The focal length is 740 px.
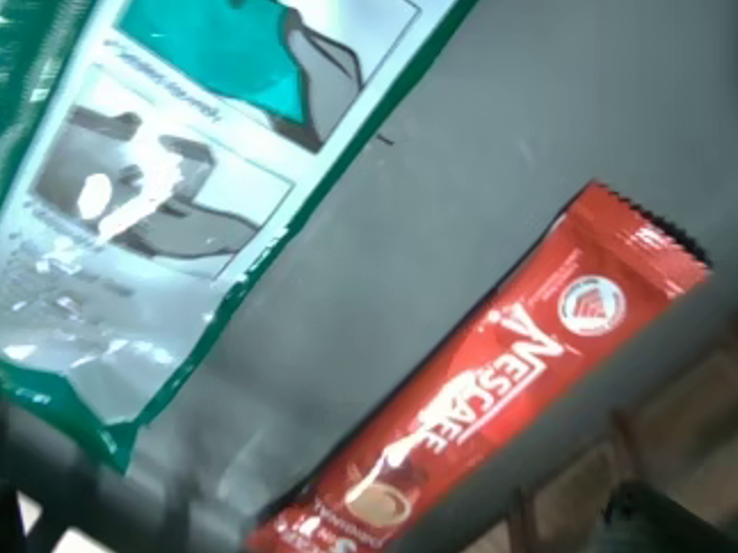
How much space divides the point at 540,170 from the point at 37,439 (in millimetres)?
180

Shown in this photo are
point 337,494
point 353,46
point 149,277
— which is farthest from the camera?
point 337,494

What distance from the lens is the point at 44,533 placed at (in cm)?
22.7

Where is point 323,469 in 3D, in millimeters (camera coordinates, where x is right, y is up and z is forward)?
(-14, -57, 222)

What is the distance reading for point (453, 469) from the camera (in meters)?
0.209

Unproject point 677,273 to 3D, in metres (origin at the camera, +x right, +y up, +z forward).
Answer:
(0.069, 0.001, 0.174)

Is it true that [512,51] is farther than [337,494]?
No

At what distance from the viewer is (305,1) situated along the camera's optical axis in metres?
0.147

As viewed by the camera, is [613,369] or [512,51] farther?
[613,369]

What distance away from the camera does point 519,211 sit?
0.175m

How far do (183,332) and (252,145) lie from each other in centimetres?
6.1

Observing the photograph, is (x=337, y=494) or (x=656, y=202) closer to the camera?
(x=656, y=202)

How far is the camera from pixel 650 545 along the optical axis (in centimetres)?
8.5

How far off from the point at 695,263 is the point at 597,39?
0.055 metres

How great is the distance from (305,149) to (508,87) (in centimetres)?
4.6

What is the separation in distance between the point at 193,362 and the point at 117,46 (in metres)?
0.090

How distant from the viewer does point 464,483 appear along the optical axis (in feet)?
0.690

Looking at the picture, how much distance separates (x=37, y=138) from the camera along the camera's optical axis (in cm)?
16.8

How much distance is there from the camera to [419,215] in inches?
7.00

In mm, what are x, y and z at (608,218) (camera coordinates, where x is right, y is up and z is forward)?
(53, 13, 170)

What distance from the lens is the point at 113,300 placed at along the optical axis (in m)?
0.190

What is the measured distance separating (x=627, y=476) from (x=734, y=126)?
0.081m

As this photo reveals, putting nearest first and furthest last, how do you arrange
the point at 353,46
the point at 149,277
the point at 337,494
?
the point at 353,46, the point at 149,277, the point at 337,494
